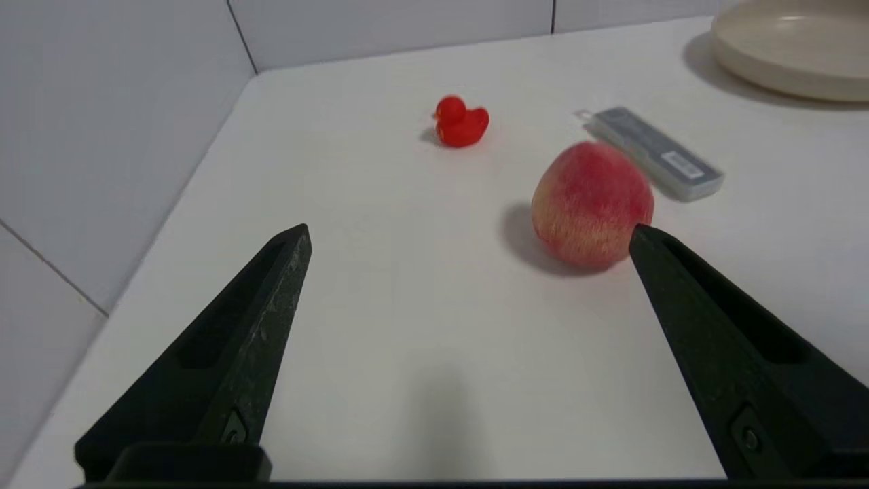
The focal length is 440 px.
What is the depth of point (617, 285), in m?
0.285
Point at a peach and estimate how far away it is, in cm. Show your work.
Position in the image: (593, 202)
Opposite edges: (556, 256), (625, 156)
Size in pixels = sqrt((625 - 556)^2 + (256 - 156)^2) = 121 px
True size: about 7.4 cm
Distance from the camera = focal length * true size / size in pixels = 440 * 7.4 / 121 = 26.9 cm
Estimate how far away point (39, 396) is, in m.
0.268
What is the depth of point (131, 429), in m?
0.062
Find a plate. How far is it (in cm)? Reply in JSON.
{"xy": [791, 43], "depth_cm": 46.3}
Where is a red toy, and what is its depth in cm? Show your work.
Position in the image: (463, 123)
Opposite edges: (435, 114), (482, 134)
Size in pixels = sqrt((482 - 435)^2 + (134 - 114)^2) = 51 px
True size: about 4.7 cm
Distance from the camera = focal length * true size / size in pixels = 440 * 4.7 / 51 = 40.5 cm
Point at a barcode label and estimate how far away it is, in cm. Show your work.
Position in the image: (674, 158)
Opposite edges: (667, 152), (699, 177)
Size in pixels = sqrt((699 - 667)^2 + (177 - 152)^2) = 41 px
True size: about 3.2 cm
Distance from the camera = focal length * true size / size in pixels = 440 * 3.2 / 41 = 34.3 cm
